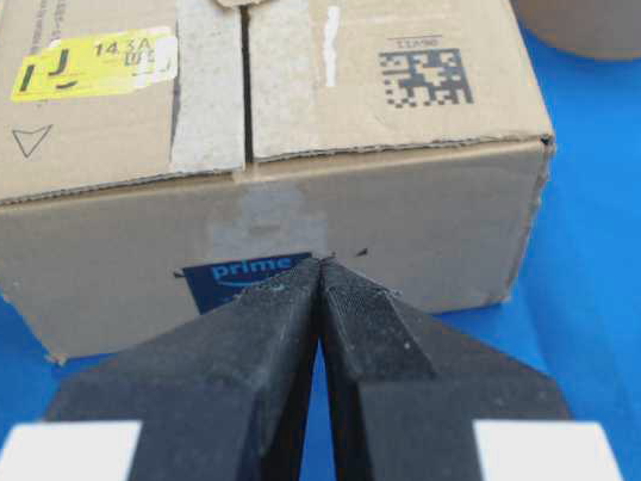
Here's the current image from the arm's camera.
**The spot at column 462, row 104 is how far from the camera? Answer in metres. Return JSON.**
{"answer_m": 0.259}

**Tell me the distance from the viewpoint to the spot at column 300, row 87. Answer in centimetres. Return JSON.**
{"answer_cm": 26.7}

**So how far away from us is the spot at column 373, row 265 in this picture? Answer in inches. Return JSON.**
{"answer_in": 11.5}

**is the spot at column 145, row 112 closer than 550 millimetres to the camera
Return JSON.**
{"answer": true}

